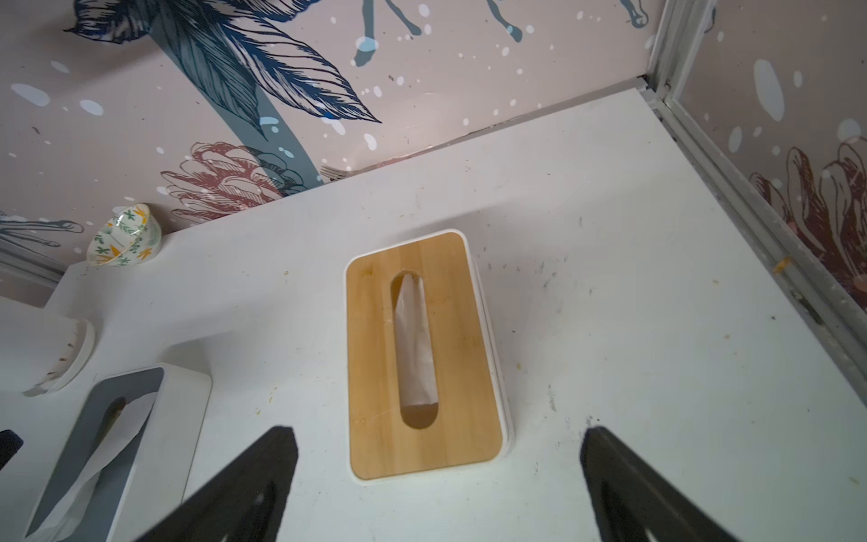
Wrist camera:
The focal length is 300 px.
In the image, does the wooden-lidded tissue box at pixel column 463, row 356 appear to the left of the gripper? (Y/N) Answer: N
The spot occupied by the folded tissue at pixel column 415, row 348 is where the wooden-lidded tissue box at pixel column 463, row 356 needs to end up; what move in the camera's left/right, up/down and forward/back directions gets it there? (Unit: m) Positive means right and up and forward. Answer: [-0.038, 0.001, 0.021]
